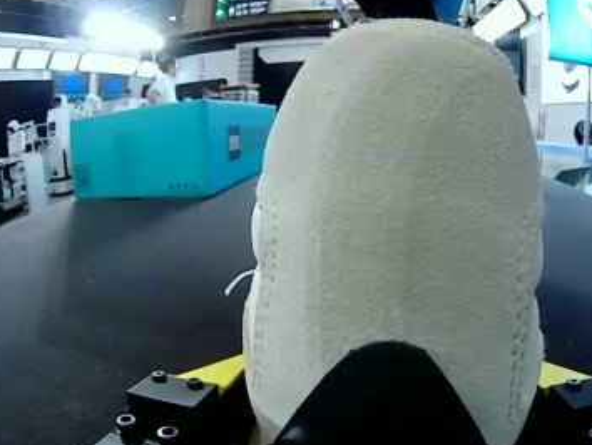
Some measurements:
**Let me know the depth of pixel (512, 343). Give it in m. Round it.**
0.07 m, roughly.

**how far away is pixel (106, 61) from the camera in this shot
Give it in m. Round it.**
Estimated at 4.84 m.

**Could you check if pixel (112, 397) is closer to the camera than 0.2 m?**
Yes

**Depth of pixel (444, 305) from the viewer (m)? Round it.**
It's 0.07 m away.

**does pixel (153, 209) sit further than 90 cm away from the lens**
No

